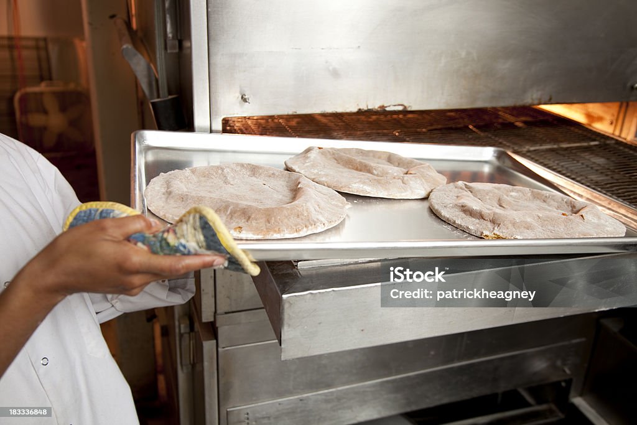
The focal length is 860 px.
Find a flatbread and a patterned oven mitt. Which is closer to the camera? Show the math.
Flatbread: at (249, 200), depth: about 101.8 cm
Patterned oven mitt: at (174, 234), depth: about 74.2 cm
Comparison: 74.2 < 101.8
Answer: patterned oven mitt
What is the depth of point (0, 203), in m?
0.893
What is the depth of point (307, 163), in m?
1.168
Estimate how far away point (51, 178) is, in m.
0.990
